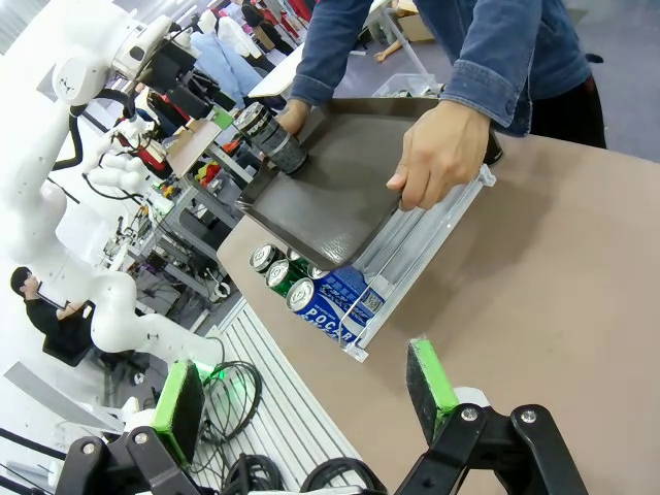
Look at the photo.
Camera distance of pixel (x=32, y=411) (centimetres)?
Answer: About 210.4 cm
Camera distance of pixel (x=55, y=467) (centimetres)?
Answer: About 91.9 cm
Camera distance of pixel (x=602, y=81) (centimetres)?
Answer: About 163.2 cm
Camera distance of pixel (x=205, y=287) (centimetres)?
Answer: About 280.9 cm
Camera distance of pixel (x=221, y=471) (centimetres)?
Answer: About 79.3 cm
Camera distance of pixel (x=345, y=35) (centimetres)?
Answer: About 68.2 cm
